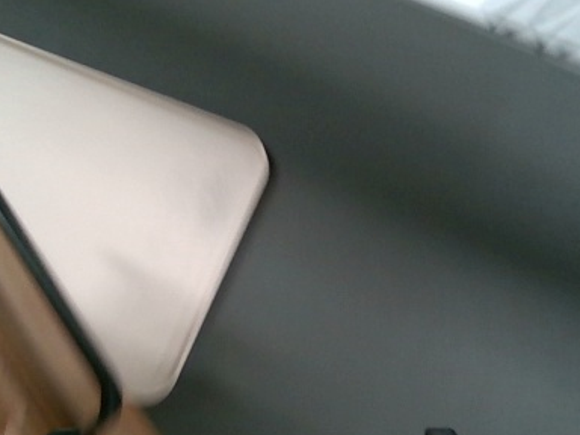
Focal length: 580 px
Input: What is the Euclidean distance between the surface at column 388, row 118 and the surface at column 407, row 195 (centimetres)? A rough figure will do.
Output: 8
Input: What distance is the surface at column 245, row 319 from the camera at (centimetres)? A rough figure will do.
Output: 53
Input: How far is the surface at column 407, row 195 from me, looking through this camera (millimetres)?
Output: 539
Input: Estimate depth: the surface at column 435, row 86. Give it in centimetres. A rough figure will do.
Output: 55
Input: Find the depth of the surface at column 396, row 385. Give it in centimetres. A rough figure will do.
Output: 51
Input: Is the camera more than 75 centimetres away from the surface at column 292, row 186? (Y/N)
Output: N
